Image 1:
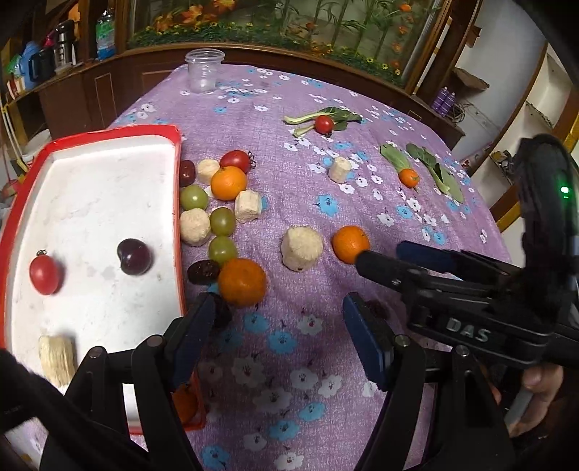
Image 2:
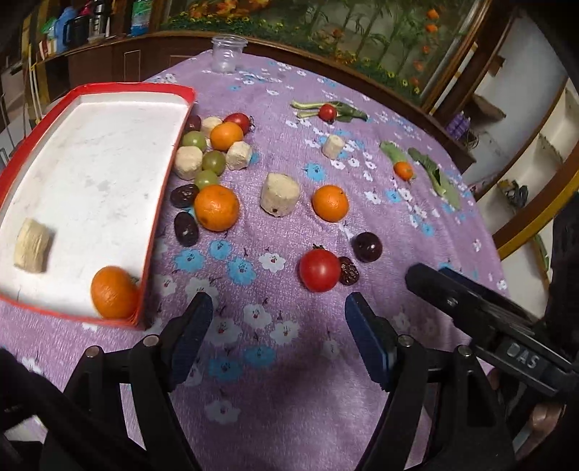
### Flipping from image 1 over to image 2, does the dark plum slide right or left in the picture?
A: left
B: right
B

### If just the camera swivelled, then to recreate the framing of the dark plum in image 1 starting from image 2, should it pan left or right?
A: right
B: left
A

